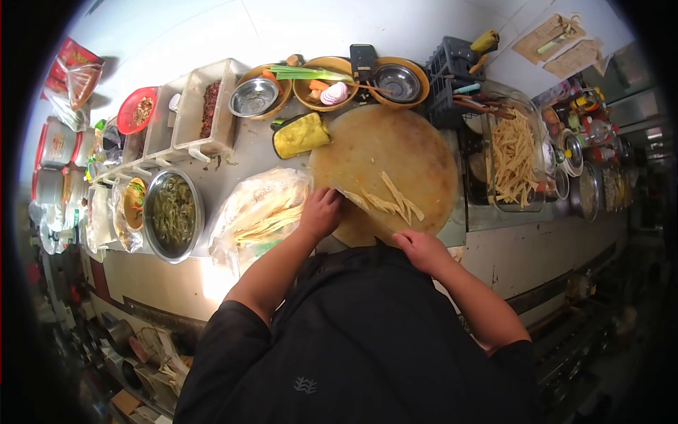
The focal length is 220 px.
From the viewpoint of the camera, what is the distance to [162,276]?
4.282 ft

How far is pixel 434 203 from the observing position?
58.8 centimetres

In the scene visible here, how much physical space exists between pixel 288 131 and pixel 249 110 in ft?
0.480

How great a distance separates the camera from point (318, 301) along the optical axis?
301mm

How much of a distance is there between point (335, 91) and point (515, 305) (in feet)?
7.405

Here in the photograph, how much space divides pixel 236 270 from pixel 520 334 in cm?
60.0

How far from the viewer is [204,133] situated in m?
0.546

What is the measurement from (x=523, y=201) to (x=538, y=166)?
138mm

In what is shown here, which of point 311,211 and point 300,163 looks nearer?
point 311,211

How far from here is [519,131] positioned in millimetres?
453

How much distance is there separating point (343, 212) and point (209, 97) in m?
0.585

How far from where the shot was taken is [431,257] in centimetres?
39.3

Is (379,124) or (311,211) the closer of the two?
(311,211)

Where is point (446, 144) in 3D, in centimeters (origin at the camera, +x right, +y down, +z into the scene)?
(29.3, -20.1, 59.7)

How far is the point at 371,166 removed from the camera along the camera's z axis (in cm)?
58.3

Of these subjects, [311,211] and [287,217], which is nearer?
[311,211]

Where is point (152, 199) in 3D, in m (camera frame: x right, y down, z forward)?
(-0.667, -0.036, 0.505)

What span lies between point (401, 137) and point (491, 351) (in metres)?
0.579

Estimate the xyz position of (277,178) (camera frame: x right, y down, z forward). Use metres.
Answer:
(-0.167, -0.073, 0.476)

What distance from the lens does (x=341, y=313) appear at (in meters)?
0.266

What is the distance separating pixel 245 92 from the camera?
1.701ft
